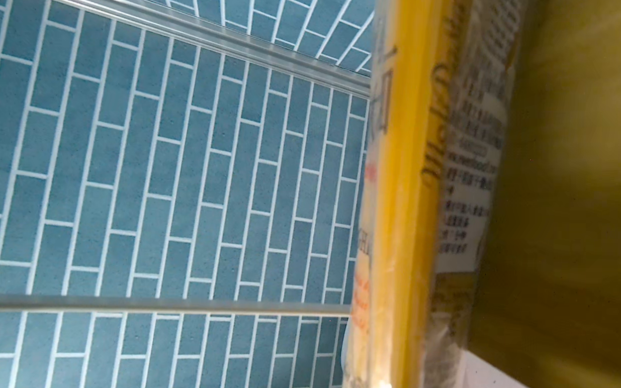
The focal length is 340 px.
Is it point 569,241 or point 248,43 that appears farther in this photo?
point 248,43

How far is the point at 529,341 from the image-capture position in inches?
3.13

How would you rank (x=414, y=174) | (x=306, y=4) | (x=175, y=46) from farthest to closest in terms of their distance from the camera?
(x=175, y=46) → (x=306, y=4) → (x=414, y=174)

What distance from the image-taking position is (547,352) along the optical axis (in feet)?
0.24

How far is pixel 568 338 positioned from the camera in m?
0.07

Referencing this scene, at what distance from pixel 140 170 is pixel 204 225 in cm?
12.9

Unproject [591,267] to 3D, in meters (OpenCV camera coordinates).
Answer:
(0.065, 0.016, 0.066)

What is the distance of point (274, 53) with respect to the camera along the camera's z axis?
0.67 m

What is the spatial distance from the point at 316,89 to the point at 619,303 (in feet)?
2.25

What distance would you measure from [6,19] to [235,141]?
0.34 metres

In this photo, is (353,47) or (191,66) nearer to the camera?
(353,47)

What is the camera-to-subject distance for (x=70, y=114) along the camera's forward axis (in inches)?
24.63

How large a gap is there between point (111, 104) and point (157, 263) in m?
0.25

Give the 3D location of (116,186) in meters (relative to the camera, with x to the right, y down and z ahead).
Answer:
(-0.299, -0.008, 0.630)

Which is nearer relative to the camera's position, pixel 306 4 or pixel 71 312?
pixel 306 4

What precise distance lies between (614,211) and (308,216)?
635 millimetres

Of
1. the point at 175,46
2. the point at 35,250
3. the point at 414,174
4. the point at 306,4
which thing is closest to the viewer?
the point at 414,174

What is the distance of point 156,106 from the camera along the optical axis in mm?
650

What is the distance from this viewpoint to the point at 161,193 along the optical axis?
0.64 metres

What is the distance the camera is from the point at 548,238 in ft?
0.26

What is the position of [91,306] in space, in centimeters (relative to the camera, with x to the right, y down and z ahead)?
(-31.9, 16.2, 58.9)

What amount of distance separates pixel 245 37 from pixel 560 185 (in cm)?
65.8

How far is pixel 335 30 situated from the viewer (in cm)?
57.7
